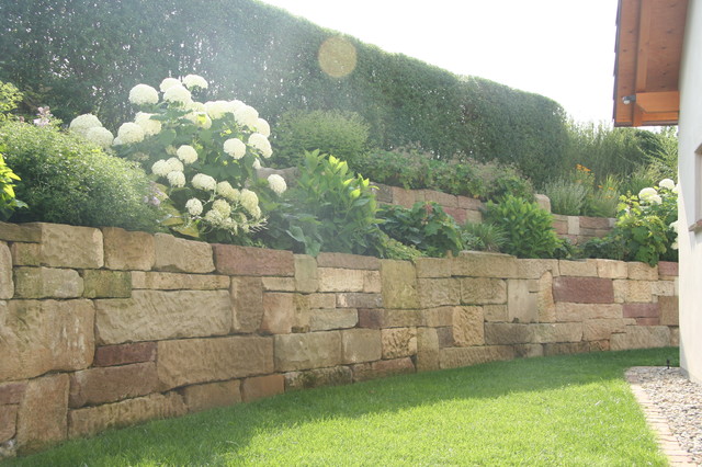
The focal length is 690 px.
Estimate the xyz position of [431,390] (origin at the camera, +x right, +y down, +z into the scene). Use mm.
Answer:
(678, 1324, 5789)

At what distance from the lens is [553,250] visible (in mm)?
9133

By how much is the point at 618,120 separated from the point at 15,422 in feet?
23.8

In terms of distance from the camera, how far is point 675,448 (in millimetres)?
4113

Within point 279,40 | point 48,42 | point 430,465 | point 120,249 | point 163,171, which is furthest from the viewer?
point 279,40

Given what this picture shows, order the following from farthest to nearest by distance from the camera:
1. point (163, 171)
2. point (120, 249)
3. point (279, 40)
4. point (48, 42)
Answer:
point (279, 40)
point (48, 42)
point (163, 171)
point (120, 249)

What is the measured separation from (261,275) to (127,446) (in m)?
1.84

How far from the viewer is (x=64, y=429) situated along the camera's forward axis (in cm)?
391

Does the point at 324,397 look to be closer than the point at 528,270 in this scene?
Yes

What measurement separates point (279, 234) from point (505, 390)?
7.72ft

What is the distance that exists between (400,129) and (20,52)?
5.92 meters

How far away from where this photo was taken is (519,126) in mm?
13305

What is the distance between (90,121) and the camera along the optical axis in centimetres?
545

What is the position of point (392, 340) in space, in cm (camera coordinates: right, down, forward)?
(40, 103, 666)

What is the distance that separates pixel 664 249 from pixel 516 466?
7091mm

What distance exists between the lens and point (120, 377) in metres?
4.28

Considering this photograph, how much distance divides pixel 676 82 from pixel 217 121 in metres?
5.27

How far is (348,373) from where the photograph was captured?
6152mm

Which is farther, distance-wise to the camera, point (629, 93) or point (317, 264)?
point (629, 93)

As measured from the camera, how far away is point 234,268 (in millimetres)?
5141

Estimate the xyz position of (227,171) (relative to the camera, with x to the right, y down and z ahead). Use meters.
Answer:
(-1.00, -0.50, 5.55)

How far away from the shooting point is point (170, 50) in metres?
8.41

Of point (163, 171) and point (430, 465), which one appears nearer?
point (430, 465)
